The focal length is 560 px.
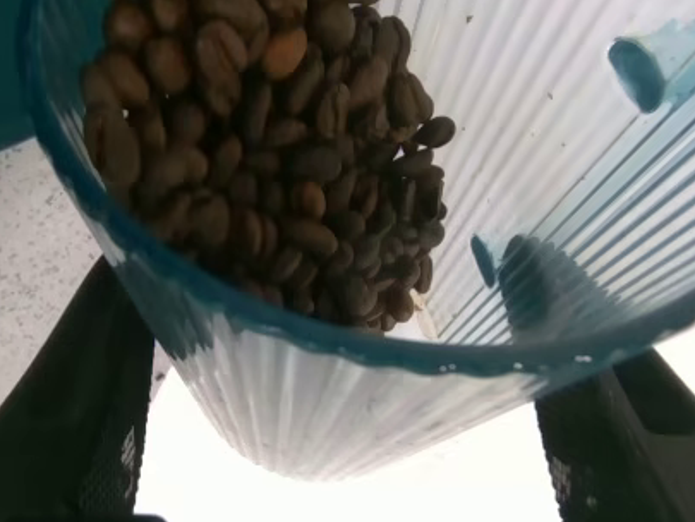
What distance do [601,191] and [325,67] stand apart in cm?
5.8

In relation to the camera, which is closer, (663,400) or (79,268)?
(663,400)

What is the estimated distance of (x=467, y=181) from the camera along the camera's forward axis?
0.14 m

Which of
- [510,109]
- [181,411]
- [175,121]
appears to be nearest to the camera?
[175,121]

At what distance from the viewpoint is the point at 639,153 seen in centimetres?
10.7

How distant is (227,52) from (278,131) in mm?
16

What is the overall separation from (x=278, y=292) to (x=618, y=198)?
2.57 inches

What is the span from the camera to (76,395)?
0.08m

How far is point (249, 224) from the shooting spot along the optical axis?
100 millimetres

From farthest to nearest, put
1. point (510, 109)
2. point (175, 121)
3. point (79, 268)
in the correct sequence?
point (79, 268)
point (510, 109)
point (175, 121)

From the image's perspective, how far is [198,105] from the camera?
0.10 metres

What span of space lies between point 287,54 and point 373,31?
25 mm

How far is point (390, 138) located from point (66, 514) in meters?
0.09

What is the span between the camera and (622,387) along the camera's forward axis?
0.09 m

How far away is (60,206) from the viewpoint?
256 mm

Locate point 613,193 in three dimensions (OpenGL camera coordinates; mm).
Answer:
(49, 13, -110)

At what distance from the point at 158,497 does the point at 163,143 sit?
2.048 feet

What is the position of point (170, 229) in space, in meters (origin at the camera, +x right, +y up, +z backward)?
(-0.031, 0.006, -0.095)

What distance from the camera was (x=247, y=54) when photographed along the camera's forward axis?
9.7cm

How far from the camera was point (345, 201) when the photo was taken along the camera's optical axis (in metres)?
0.11

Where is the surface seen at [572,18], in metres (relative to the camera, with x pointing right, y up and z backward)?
(0.042, 0.046, -0.112)

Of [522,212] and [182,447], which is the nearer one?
[522,212]

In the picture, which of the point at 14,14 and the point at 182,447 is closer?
the point at 14,14
